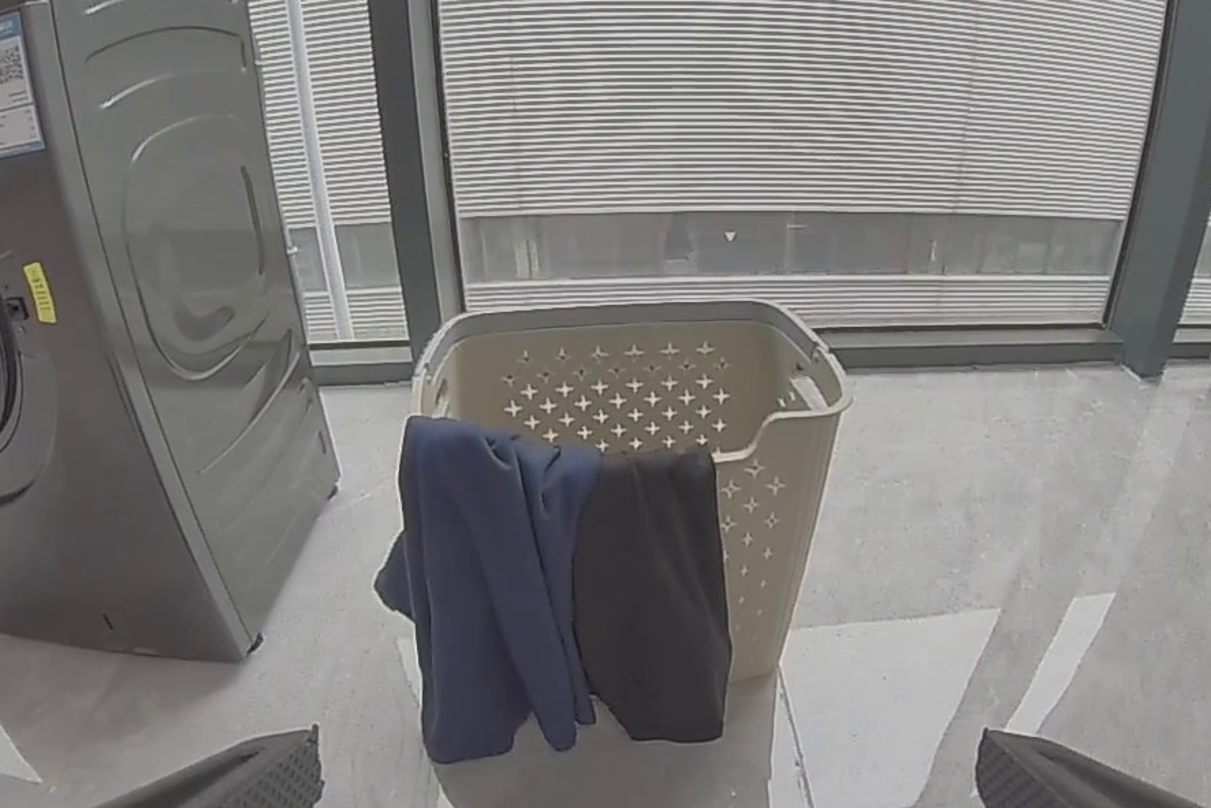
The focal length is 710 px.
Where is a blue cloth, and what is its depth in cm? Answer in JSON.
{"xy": [479, 569], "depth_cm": 55.9}
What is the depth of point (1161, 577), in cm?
83.6
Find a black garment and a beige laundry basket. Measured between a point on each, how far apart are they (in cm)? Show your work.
Black garment: at (651, 598), depth ≈ 57.3 cm
Beige laundry basket: at (733, 379), depth ≈ 81.5 cm
Gap in the image plane ≈ 20.8 cm
Depth gap = 81.5 - 57.3 = 24.2 cm
Total distance = √(gap in the image plane² + depth gap²) = √(20.8² + 24.2²) = 31.9 cm
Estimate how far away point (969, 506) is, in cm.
100.1
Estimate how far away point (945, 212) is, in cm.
134.7
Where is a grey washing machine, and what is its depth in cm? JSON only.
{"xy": [86, 145], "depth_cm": 48.6}
